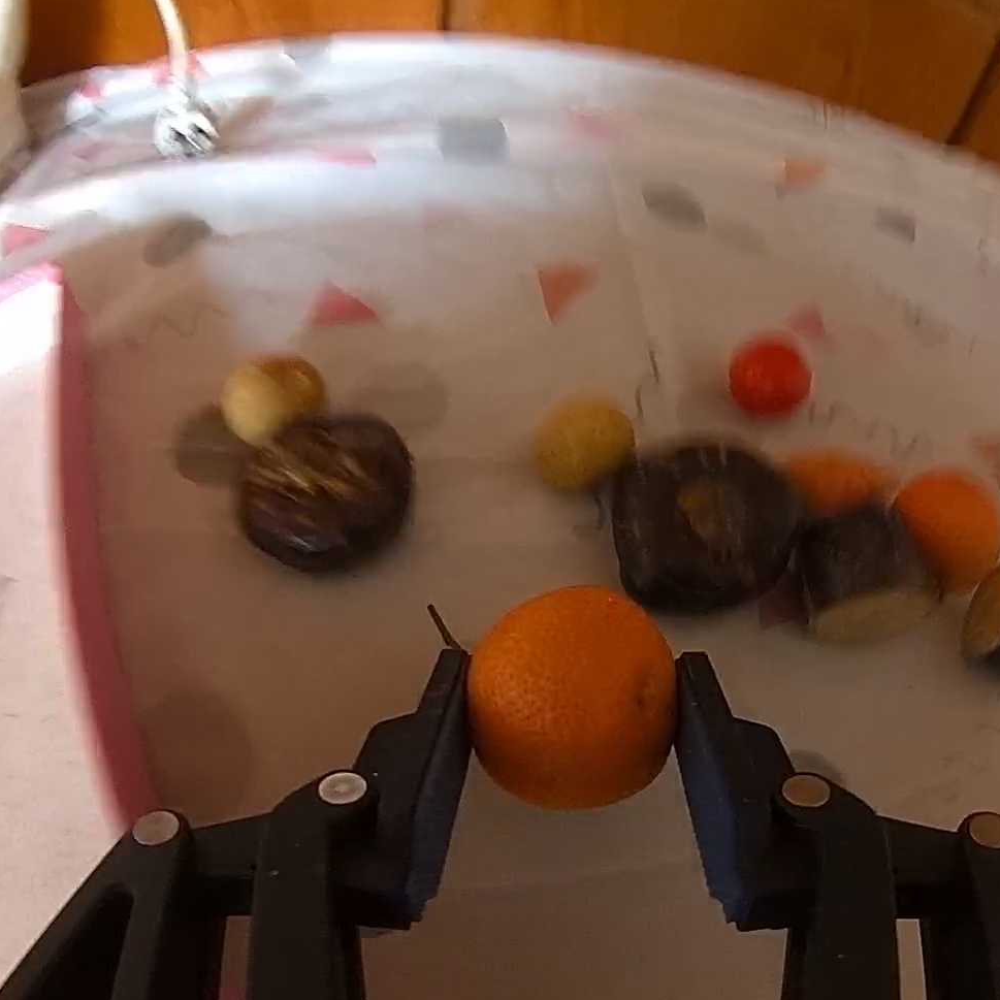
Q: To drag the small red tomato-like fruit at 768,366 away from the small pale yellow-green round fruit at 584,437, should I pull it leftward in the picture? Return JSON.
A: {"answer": "no"}
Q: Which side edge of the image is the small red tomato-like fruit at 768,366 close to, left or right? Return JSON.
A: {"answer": "right"}
